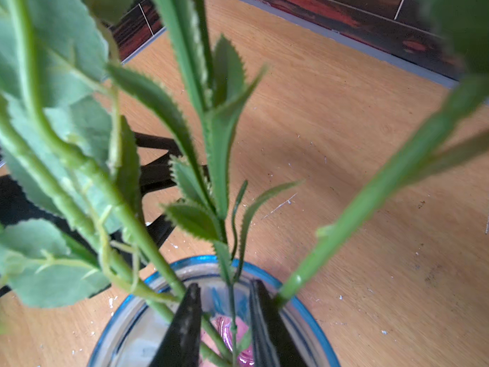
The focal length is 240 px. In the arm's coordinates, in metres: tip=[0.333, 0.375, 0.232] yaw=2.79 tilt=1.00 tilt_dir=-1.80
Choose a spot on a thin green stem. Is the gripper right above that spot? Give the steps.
Thin green stem: at (231, 301)
Spot straight below the gripper: (253, 303)
Error right in the picture ≈ -0.001 m
Error up in the picture ≈ -0.001 m
Picture right, in the arm's axes = (cos(yaw), sin(yaw)) = (cos(2.79), sin(2.79)) = (-0.939, 0.344)
Picture up, in the arm's axes = (-sin(yaw), cos(yaw)) = (-0.344, -0.939)
Move = error right × picture right + error up × picture up = -0.001 × (-0.939, 0.344) + (-0.001) × (-0.344, -0.939) = (0.001, 0.001) m
Target = tip + move = (0.333, 0.375) + (0.001, 0.001) = (0.334, 0.376) m
Length of the move = √(0.001² + 0.001²) = 0.001 m
Lined up (within 0.02 m)? 0.001 < 0.02, so yes
